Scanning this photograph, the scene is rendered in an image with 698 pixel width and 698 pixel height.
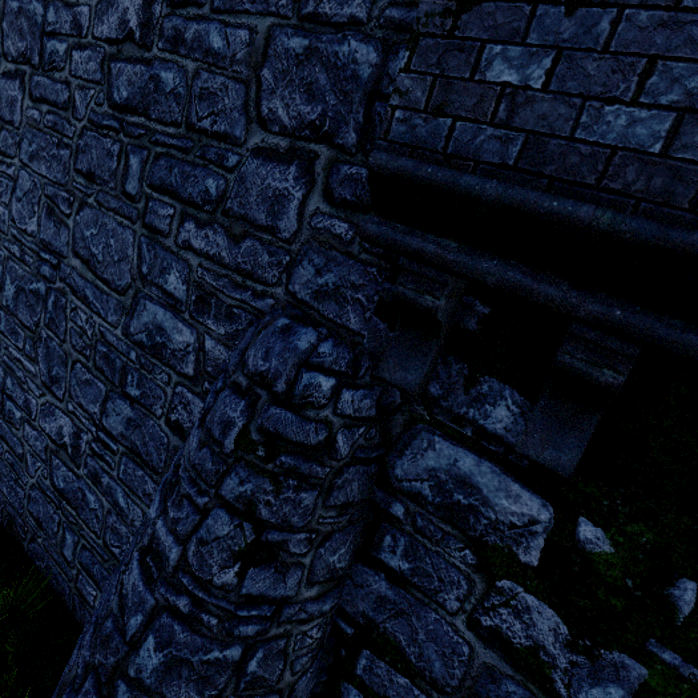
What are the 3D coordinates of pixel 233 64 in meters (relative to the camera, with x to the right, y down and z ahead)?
(-1.00, -2.48, 3.65)

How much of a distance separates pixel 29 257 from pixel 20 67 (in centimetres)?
247

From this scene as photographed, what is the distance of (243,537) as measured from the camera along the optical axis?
2971 mm

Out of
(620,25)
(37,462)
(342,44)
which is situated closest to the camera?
(620,25)

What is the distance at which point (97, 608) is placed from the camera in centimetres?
374

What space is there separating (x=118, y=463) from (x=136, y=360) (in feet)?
4.33

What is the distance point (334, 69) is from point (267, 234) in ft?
4.45

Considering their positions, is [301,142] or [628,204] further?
[301,142]

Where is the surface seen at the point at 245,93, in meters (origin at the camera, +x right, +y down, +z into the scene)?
(-0.88, -2.20, 3.61)

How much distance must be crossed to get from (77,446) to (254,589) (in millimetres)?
3960

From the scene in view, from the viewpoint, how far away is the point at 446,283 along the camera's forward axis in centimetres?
240

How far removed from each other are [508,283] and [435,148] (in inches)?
33.5

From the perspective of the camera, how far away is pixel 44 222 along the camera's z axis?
18.6 ft

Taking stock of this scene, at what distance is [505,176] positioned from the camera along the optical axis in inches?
82.5

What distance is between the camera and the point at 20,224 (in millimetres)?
6013

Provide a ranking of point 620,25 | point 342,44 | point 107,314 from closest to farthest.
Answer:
point 620,25 < point 342,44 < point 107,314

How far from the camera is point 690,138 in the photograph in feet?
5.52

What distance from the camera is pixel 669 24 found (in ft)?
5.50

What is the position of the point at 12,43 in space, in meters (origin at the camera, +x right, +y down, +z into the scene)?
(-4.45, -4.08, 5.69)

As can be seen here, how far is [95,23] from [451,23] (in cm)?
457

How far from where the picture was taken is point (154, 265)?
4496mm

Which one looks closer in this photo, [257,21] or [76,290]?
[257,21]

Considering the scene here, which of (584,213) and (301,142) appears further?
(301,142)
